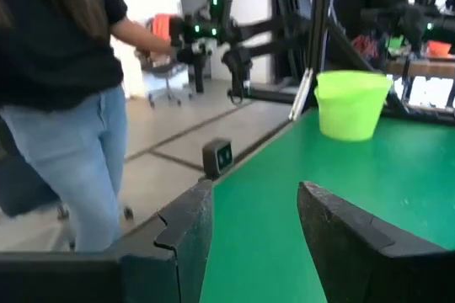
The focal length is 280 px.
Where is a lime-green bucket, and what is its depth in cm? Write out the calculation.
Pixel: (351, 91)
Opposite edges: (318, 101), (381, 109)
Span in pixels = √((381 - 318)² + (109 - 101)²) = 64 px
True span ≈ 11.8 cm
Depth = focal length · true span / span in pixels = 280 · 11.8 / 64 = 51.6 cm
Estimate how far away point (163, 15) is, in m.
4.080
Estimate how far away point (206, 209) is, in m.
0.087
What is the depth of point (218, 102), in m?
3.911
